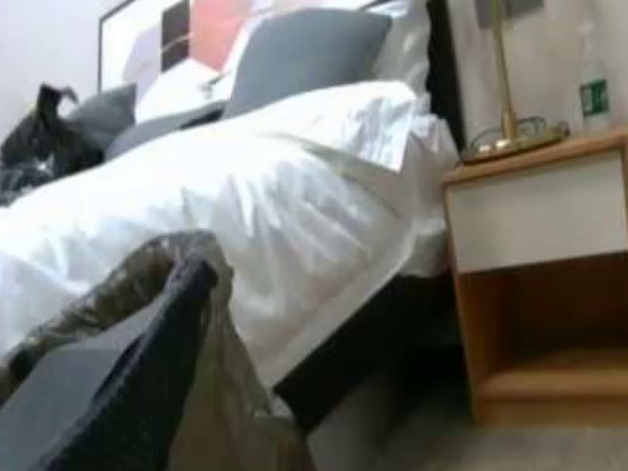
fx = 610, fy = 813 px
Q: closest to cam between the point at (9, 193) and the point at (226, 164)?
A. the point at (226, 164)
B. the point at (9, 193)
A: A
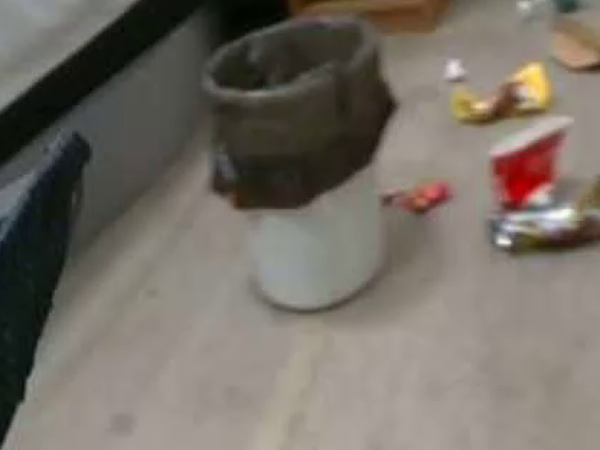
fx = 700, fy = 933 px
Q: closest to cam between the point at (397, 273) and the point at (543, 354)?
A. the point at (543, 354)
B. the point at (397, 273)
A: A
